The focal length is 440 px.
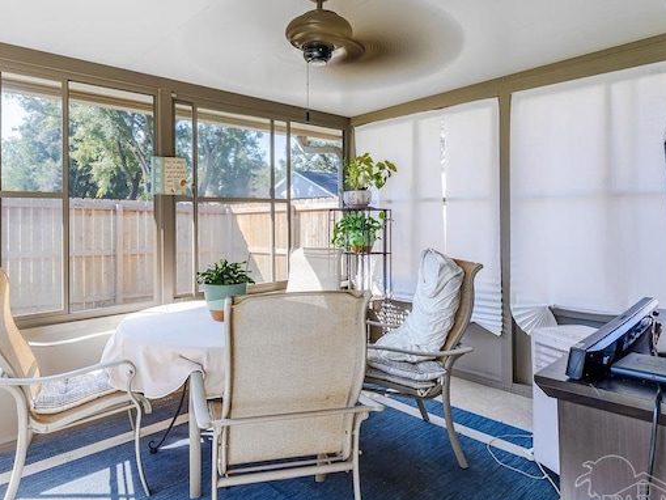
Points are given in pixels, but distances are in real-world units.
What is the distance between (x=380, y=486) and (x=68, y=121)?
284 centimetres

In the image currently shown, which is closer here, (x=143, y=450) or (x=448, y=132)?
(x=143, y=450)

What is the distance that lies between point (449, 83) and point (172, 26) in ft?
6.80

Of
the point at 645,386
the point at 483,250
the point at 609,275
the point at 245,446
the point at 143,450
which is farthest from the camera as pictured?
the point at 483,250

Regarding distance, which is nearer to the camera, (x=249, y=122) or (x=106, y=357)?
(x=106, y=357)

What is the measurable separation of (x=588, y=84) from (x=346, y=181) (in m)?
1.92

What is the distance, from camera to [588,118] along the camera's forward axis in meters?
2.94

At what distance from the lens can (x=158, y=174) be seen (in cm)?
306

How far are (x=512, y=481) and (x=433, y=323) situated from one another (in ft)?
2.75

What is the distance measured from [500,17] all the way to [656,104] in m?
1.12

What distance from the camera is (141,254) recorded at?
3113 millimetres

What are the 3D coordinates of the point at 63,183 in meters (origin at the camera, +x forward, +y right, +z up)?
(2.70, -1.73, 0.42)

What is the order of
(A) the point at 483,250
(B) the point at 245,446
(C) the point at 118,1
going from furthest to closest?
(A) the point at 483,250 → (C) the point at 118,1 → (B) the point at 245,446

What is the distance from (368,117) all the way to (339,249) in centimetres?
139

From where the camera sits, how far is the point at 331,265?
353 centimetres

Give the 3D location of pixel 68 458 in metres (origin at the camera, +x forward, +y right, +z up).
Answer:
(2.30, -1.46, -1.15)

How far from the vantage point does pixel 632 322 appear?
114cm

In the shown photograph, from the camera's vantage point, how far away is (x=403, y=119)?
3.92m

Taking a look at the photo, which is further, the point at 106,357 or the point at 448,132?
the point at 448,132

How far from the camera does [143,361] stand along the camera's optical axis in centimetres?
190

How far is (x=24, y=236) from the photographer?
8.53ft

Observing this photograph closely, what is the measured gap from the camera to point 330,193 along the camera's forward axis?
4400 millimetres

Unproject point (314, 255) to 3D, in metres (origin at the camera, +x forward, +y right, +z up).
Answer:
(3.41, -0.15, -0.05)
